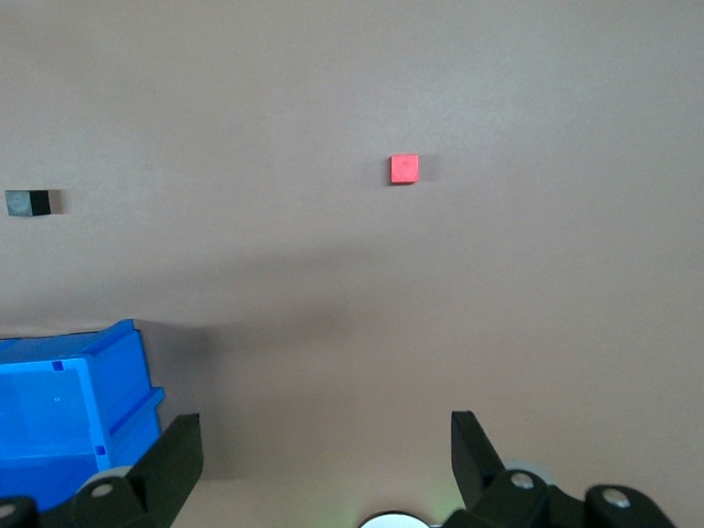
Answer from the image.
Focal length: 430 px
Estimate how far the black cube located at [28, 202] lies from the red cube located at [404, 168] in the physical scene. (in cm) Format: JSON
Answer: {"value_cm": 53.0}
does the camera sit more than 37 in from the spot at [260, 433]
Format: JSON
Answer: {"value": false}
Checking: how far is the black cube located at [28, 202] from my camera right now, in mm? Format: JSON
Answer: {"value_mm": 597}
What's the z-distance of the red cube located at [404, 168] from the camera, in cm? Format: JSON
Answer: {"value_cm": 55.2}
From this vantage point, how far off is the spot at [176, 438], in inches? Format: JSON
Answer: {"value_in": 5.1}
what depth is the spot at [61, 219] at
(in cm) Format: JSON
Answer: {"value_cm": 62.6}
